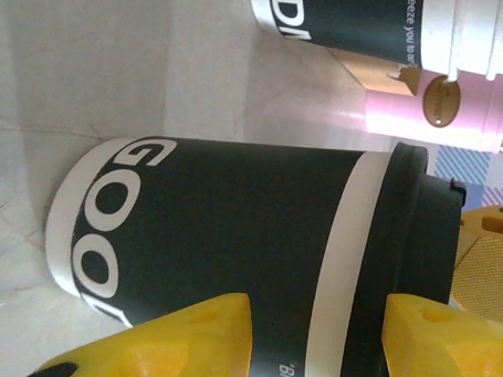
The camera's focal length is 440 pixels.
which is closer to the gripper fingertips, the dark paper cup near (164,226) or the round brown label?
the dark paper cup

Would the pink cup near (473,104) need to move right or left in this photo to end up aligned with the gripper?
left

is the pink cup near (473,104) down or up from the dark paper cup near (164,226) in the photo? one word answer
up

